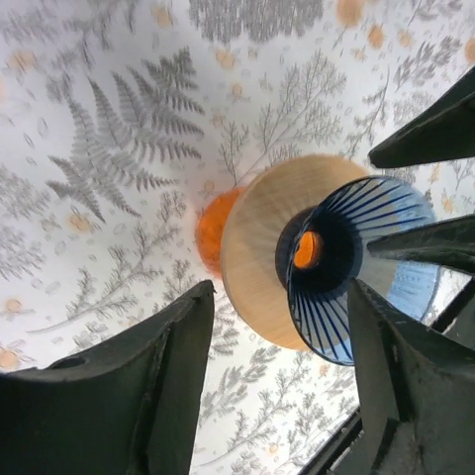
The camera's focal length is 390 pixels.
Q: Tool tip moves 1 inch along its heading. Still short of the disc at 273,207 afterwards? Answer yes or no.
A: yes
